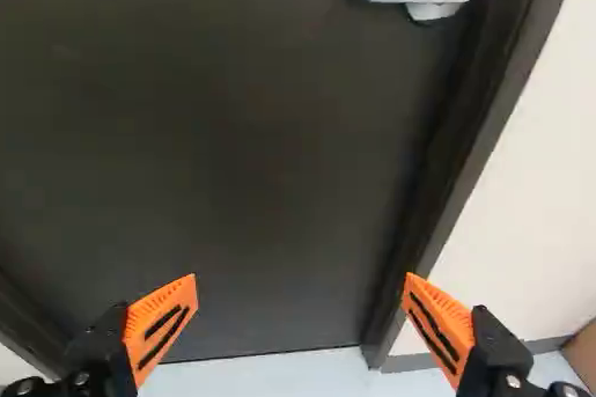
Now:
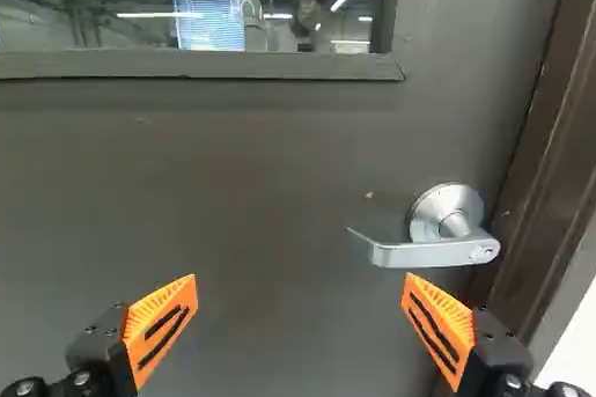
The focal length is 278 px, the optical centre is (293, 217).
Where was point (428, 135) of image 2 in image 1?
out of view
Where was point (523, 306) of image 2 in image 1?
[496, 60]
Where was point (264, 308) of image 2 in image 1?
[275, 87]
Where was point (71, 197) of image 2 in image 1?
out of view
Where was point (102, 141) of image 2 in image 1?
out of view
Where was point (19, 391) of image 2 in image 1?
on the gripper
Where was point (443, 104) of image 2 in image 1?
out of view
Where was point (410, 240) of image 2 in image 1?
[405, 8]
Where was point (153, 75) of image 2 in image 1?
out of view
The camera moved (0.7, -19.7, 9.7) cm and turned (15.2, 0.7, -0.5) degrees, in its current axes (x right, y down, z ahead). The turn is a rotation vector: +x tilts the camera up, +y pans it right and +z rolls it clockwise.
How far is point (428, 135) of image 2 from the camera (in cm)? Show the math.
Same point in image 1: out of view, so can't triangulate
Depth by eye ≈ 28.2 cm
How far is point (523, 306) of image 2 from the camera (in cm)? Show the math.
Same point in image 1: (496, 60)
Lens distortion: small
Without the rotation = (496, 60) rotated by (-15.2, -0.7, 0.5) degrees = (472, 149)
Shift in y = 149 − 306 = -157 px
Pixels from centre = 149 − 217 = -68 px
Depth = (focal length × move down − pixels from centre × move ahead) / shift = (278 × (-19.7) − (-68) × 9.7) / (-157) = (-5476.6 − (-659.6)) / (-157) = -4817 / (-157) = 30.7 cm
